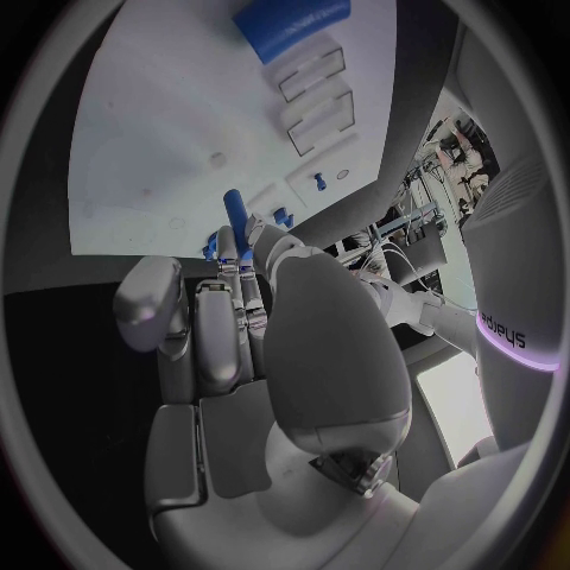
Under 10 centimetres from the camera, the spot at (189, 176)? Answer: No.
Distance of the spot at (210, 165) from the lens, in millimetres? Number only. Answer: 140
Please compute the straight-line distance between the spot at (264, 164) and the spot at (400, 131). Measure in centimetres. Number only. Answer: 22.7
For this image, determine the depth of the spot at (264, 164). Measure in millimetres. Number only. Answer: 170
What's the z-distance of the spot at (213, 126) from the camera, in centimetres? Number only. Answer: 10.4
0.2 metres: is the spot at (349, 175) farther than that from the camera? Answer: Yes.
